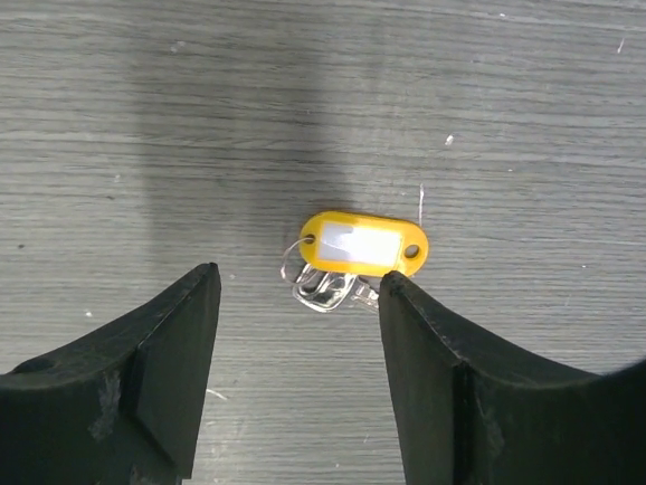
Do you know how far the fingertips are from the yellow-tagged key near (367, 245), in cm? Return JSON. Answer: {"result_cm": 3.7}
